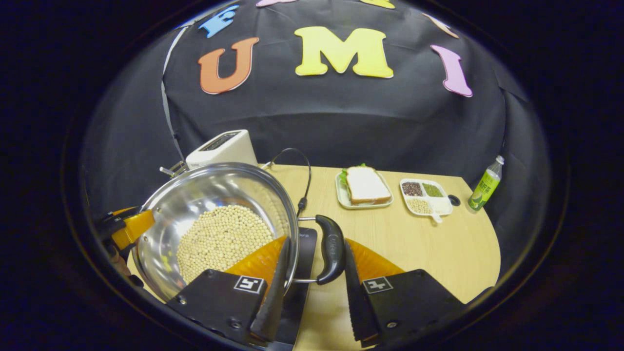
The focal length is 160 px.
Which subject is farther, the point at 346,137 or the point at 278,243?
the point at 346,137

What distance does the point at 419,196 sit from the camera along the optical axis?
383 mm

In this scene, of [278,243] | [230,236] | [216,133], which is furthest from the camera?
[216,133]

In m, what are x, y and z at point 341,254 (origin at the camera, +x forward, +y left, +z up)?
(0.115, -0.023, -0.071)

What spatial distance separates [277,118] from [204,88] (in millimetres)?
385

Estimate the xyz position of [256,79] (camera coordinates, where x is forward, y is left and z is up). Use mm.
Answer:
(463, 219, 439)

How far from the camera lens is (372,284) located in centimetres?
6.3

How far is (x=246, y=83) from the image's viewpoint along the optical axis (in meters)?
0.470

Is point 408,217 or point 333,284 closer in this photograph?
point 333,284

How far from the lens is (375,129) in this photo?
0.562 m

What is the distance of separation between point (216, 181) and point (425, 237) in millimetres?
464

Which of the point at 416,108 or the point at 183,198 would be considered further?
the point at 416,108

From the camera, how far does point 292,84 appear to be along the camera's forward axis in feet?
1.621

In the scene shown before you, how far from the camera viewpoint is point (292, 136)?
2.077ft

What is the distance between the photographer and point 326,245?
0.125m

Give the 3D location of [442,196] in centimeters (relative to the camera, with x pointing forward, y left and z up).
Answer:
(36.4, -40.4, -6.0)

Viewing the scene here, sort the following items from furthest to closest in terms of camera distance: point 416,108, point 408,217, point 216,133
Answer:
point 216,133 > point 416,108 > point 408,217

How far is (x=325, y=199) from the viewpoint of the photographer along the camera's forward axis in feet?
1.382

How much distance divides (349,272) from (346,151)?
602 millimetres

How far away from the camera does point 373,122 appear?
0.545 m

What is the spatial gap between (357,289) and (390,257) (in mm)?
258

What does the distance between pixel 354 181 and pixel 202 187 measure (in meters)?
0.366
